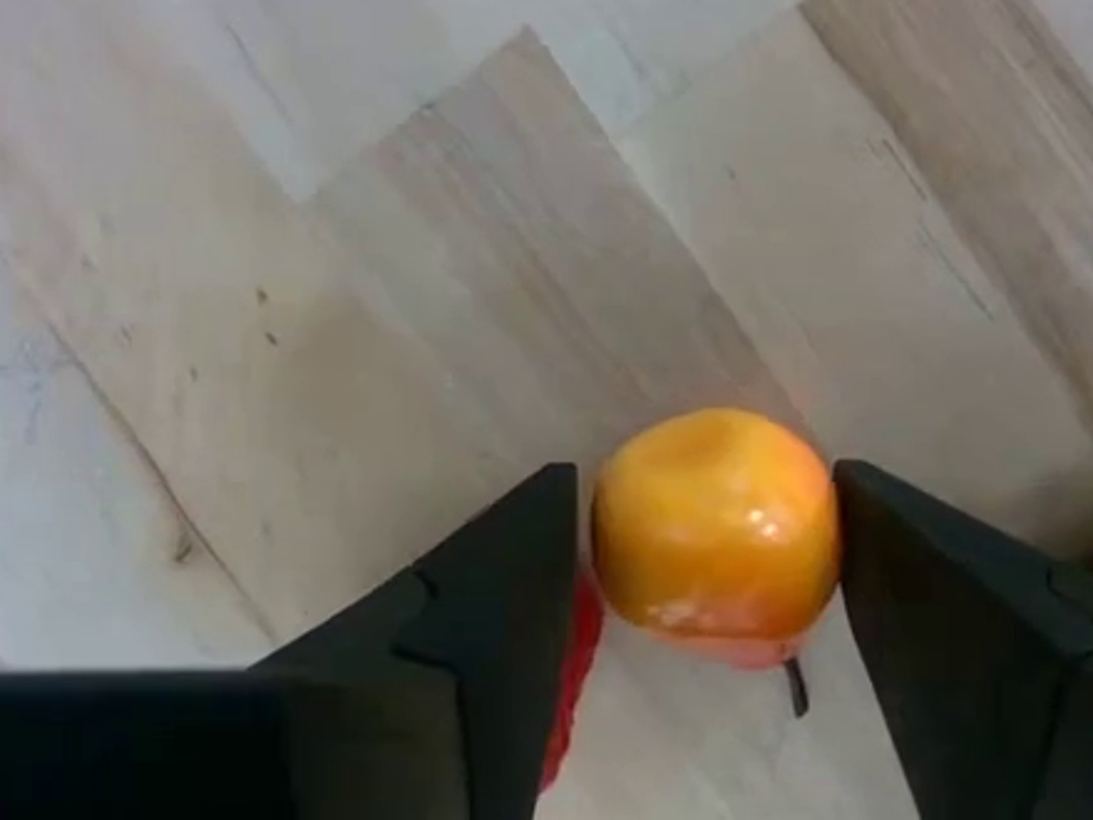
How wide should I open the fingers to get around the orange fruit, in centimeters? The orange fruit measures 3.0 centimetres across.
